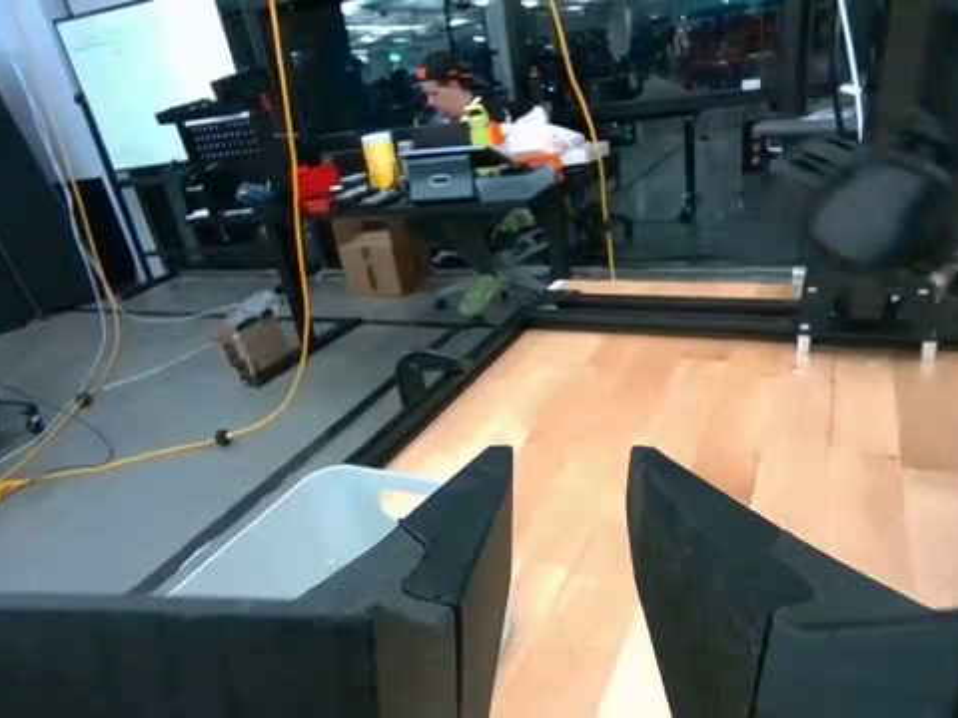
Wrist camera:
Which way should I jog the tool to line it up with the bin @ (296, 527), left or right?
left
In the direction the gripper is pointing, how far off is the bin @ (296, 527)? Report lengths in centimetres.
27.0 centimetres
